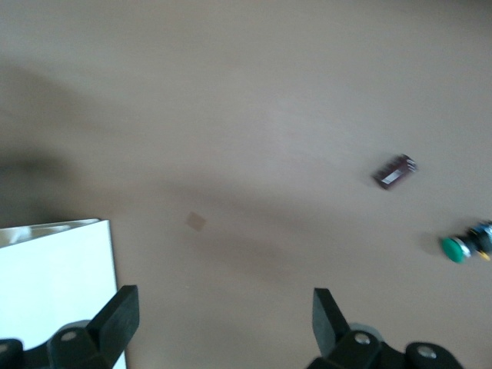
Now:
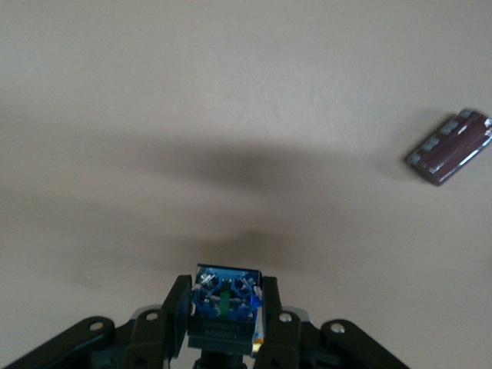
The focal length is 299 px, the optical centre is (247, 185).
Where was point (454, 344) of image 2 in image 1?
[395, 283]
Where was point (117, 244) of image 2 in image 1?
[214, 205]
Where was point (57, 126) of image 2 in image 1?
[194, 139]
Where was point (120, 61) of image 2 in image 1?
[234, 111]
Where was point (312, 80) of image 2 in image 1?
[329, 131]
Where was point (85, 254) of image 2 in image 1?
[195, 209]
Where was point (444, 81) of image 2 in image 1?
[394, 139]
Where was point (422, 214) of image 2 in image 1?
[381, 206]
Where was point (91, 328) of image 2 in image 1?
on the gripper
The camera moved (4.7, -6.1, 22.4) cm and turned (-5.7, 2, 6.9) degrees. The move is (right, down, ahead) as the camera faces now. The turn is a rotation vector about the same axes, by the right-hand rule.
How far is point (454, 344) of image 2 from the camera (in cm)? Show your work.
Match in image 1: (395, 283)
Lens distortion: small
Corrected for the turn = (395, 283) rotated by (5.7, -2, -6.9) degrees = (387, 233)
Shift in y = 233 - 344 = -111 px
Pixels from centre = 233 - 185 = 48 px
Depth = (focal length · move down - pixels from centre · move ahead) / shift = (299 · (-6.1) - 48 · 22.4) / (-111) = (-1823.9 - 1075.2) / (-111) = -2899.1 / (-111) = 26.1 cm
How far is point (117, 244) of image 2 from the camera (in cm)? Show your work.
Match in image 1: (214, 205)
Lens distortion: small
Corrected for the turn = (214, 205) rotated by (5.7, -2, -6.9) degrees = (204, 180)
Shift in x = 204 - 117 = 87 px
Pixels from centre = 204 - 247 = -43 px
Depth = (focal length · move right - pixels from centre · move ahead) / shift = (299 · 4.7 - (-43) · 22.4) / 87 = (1405.3 - (-963.2)) / 87 = 2368.5 / 87 = 27.2 cm
